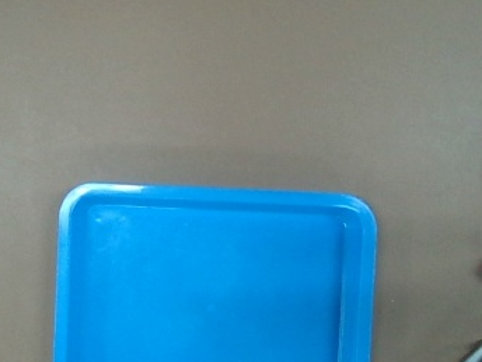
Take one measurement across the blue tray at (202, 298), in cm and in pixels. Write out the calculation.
True span ~ 33.5 cm
Edges: (56, 306), (371, 320)
Span in the image = sqrt((371 - 56)**2 + (320 - 306)**2) = 315 px
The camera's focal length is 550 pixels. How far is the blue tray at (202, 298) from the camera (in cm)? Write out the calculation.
Distance = focal length * true span / span in the image = 550 * 33.5 / 315 = 58.5 cm
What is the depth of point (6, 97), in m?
0.613
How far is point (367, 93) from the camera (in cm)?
59.4
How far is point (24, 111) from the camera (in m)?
0.612
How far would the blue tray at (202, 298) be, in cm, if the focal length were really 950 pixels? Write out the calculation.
Distance = focal length * true span / span in the image = 950 * 33.5 / 315 = 101.0 cm
